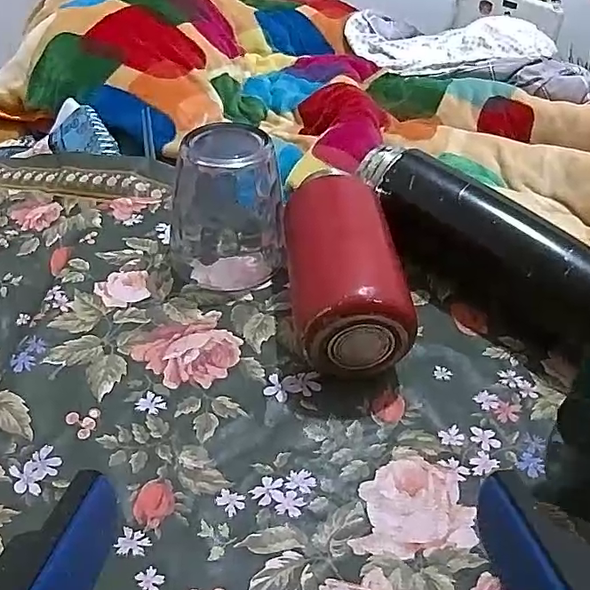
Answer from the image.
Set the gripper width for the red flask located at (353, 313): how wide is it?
5.9 centimeters.
